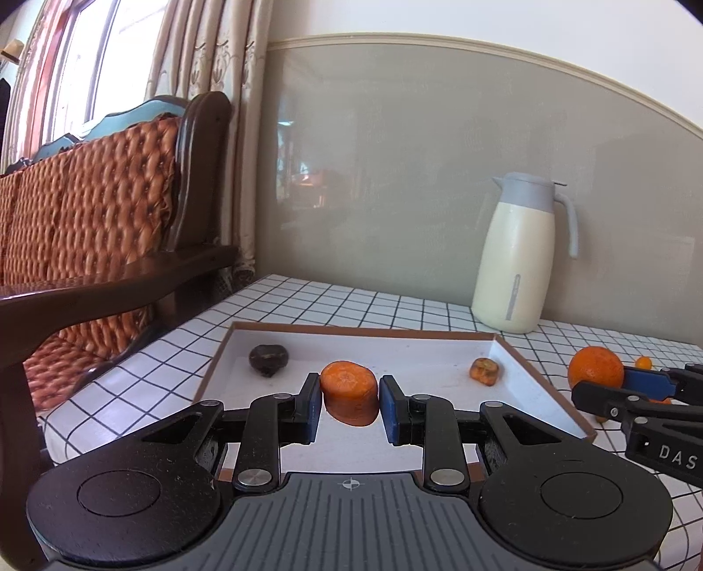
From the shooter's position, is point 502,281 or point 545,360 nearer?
point 545,360

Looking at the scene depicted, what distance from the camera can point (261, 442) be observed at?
0.243ft

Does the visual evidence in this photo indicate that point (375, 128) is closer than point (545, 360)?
No

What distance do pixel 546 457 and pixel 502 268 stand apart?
1.616ft

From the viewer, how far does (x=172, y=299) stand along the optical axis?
1.749 feet

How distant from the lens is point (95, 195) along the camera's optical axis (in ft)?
1.863

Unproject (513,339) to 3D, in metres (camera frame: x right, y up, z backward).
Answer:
(0.271, -0.060, -0.498)

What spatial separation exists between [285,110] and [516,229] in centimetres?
53.6

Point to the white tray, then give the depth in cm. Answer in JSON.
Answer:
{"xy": [545, 387], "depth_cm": 29.3}

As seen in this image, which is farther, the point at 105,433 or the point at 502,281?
the point at 502,281

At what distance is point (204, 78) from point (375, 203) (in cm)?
49.6

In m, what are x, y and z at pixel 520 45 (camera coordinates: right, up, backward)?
(0.366, 0.558, -0.473)

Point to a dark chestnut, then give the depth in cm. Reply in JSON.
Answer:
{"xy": [268, 359], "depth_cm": 33.0}

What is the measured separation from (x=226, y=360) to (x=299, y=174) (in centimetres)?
48.7

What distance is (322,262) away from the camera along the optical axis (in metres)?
0.716

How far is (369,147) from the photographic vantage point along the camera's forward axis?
0.620 m

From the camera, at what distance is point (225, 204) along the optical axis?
0.658 meters

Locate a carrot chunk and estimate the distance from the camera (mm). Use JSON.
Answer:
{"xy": [349, 398], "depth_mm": 129}

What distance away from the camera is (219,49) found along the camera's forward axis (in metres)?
0.541

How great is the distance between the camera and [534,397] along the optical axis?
0.996 ft
